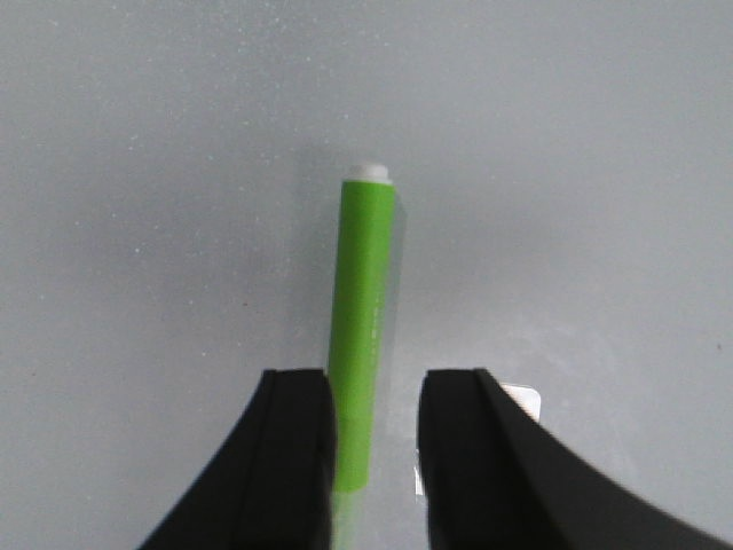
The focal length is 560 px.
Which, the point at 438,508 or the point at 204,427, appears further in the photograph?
the point at 204,427

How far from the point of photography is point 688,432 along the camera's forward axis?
0.583ft

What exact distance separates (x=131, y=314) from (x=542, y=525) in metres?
0.147

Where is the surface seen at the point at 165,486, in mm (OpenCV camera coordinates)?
(-64, 73, 184)

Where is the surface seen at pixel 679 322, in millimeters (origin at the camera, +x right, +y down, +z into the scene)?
(98, 19, 175)

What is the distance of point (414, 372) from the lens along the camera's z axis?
179mm

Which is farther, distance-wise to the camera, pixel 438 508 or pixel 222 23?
pixel 222 23

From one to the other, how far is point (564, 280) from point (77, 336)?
0.155 meters

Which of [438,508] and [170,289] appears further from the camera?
[170,289]

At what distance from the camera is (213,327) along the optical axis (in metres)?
0.180

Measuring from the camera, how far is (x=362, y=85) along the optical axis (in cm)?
17.4

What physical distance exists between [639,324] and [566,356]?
0.080ft

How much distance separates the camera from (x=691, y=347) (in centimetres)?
17.6

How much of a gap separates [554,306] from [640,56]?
0.260ft

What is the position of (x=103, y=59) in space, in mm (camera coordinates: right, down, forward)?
(-80, -63, 176)

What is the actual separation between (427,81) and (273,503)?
0.135 meters

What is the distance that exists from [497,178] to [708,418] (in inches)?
3.92

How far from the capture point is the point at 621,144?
0.172 metres

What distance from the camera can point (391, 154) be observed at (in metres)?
0.175

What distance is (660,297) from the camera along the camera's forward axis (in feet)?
0.575

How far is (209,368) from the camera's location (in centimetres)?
18.1
